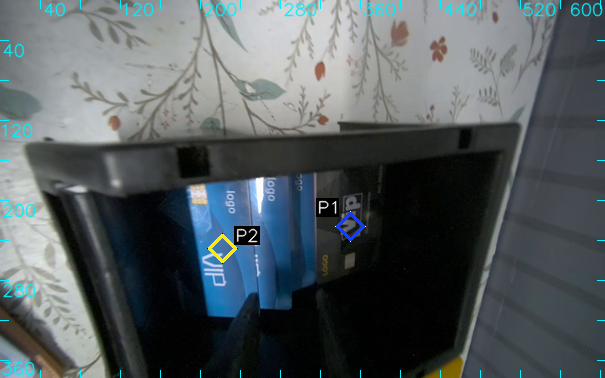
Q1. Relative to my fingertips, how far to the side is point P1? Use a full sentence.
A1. The off-center distance of point P1 from the gripper centerline is 3.7 cm right.

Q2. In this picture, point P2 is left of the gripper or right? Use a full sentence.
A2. With respect to the fingers, point P2 is located on the left.

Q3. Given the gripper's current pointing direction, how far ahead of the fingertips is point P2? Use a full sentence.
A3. Projected onto the approach axis, the distance from the fingertips to point P2 comes to 2.2 cm.

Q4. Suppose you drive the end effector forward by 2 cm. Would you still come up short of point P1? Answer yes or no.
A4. yes

